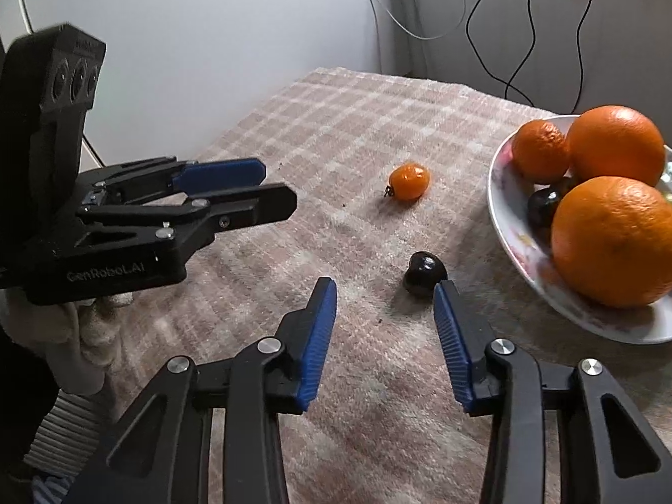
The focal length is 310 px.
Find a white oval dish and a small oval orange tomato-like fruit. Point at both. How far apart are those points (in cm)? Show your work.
White oval dish: at (500, 193), depth ≈ 16.7 cm
Small oval orange tomato-like fruit: at (409, 181), depth ≈ 20.7 cm
Offset across the image ≈ 4.9 cm
Depth offset = 20.7 − 16.7 = 4.0 cm
Straight-line distance = √(offset across the image² + depth offset²) = √(4.9² + 4.0²) = 6.3 cm
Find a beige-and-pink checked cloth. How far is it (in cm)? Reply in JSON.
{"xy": [329, 128], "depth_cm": 30.5}
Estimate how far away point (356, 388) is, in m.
0.134
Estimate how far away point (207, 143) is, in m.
0.375
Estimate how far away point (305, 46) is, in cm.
44.0
